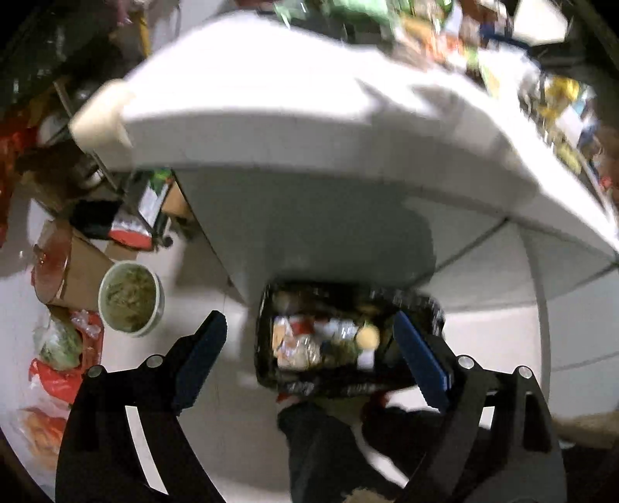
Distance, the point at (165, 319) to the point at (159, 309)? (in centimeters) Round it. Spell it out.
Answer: six centimetres
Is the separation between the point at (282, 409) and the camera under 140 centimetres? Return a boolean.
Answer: true
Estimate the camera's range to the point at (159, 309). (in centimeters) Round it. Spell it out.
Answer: seventy-two centimetres
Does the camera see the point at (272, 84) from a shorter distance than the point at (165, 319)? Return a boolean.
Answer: true
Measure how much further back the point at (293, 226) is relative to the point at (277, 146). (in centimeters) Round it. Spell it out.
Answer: thirteen centimetres
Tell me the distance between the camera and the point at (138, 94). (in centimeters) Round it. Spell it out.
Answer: twelve centimetres
